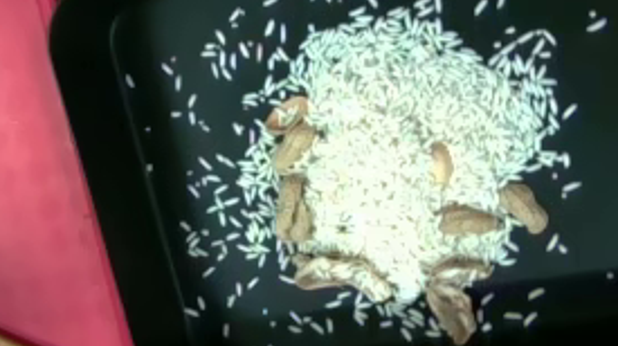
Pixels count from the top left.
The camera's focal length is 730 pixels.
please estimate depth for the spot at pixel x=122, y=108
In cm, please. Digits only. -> 30.7
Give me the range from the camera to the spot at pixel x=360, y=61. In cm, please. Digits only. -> 29.3
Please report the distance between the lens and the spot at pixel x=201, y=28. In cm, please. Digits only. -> 29.8
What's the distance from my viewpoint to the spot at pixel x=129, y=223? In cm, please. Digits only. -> 30.2
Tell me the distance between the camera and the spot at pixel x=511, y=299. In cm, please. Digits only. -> 30.9
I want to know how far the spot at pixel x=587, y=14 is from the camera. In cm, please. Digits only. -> 28.3
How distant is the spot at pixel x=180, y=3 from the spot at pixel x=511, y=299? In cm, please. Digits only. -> 18.0
